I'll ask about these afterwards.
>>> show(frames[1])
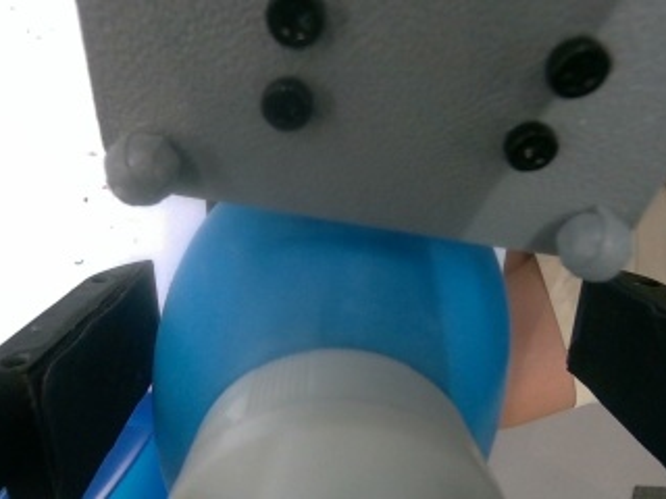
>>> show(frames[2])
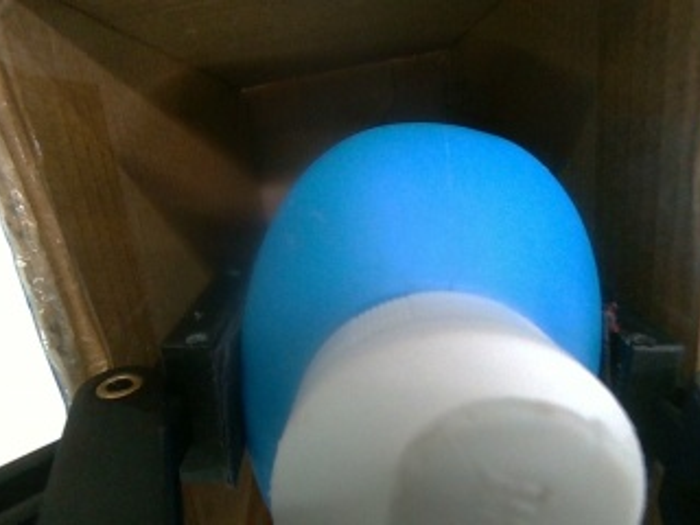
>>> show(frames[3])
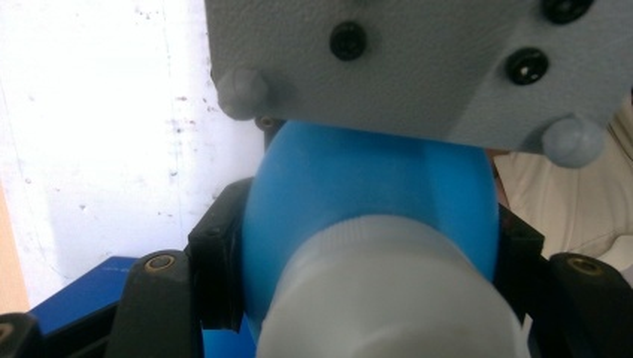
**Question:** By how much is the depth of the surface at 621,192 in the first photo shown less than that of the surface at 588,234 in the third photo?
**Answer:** 0.295 m

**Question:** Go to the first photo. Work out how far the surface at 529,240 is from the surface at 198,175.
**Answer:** About 0.050 m

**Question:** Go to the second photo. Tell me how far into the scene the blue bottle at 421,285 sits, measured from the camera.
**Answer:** About 0.068 m

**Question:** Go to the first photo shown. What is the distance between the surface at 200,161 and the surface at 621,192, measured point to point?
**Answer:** About 0.059 m

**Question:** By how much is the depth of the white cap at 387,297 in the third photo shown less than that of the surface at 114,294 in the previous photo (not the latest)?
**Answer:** 0.022 m

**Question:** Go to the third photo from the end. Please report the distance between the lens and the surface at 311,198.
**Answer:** About 0.063 m

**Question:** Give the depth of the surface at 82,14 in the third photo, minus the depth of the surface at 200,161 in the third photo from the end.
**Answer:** 0.233 m

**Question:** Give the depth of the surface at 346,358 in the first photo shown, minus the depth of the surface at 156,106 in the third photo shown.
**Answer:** -0.255 m

